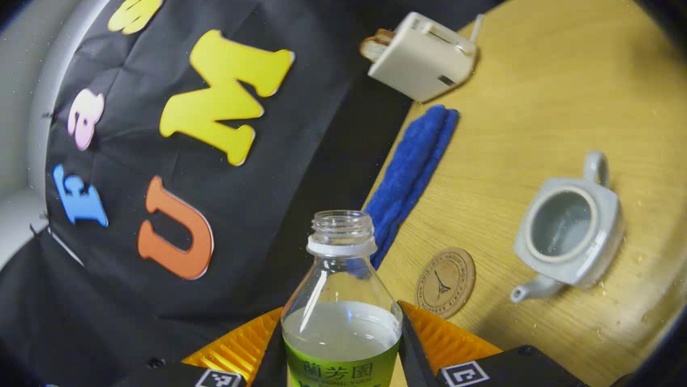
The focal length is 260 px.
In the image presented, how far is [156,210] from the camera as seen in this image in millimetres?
596

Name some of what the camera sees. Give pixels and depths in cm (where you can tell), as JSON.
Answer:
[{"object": "round coaster", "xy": [445, 281], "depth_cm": 22.2}, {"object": "pale teapot", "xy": [568, 230]}, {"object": "clear water bottle", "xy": [341, 344]}]

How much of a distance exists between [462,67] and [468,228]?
1.062 ft

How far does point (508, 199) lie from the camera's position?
0.203 meters

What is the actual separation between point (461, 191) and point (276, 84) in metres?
0.494

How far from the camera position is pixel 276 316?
0.362ft

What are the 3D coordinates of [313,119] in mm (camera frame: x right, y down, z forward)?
(-69, -195, 577)

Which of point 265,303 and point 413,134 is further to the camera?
point 265,303

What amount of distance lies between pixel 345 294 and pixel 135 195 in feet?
2.584

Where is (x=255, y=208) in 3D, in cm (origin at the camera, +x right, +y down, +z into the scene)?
(-21.4, 4.0, 60.2)

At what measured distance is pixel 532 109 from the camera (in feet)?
0.691

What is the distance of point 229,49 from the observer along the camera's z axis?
51.9 cm

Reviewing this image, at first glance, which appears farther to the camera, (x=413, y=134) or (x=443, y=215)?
(x=413, y=134)

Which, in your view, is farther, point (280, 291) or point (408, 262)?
point (280, 291)

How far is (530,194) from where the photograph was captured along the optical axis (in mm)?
181

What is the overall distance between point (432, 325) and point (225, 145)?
23.83 inches

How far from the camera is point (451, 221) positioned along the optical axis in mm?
271

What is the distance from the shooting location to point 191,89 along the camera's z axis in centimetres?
53.1
